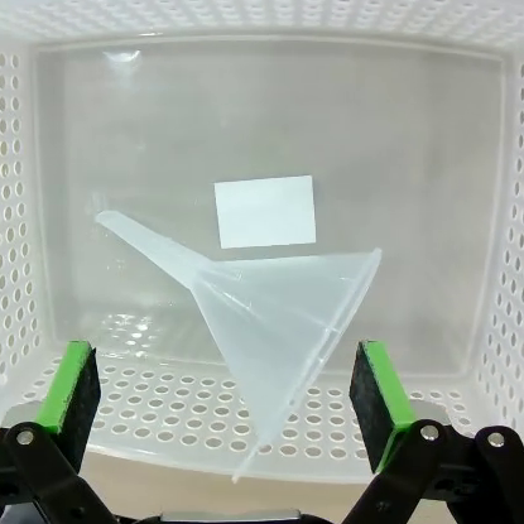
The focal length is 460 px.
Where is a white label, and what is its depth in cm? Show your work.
Location: (265, 210)
Edges: (217, 216), (314, 209)
Size in the image = sqrt((314 - 217)^2 + (216 - 209)^2) = 97 px
Real size: about 5.1 cm
Depth = focal length * real size / size in the image = 460 * 5.1 / 97 = 24.2 cm
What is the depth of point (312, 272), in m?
0.237
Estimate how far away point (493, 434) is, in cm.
8.2
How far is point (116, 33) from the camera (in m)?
0.220
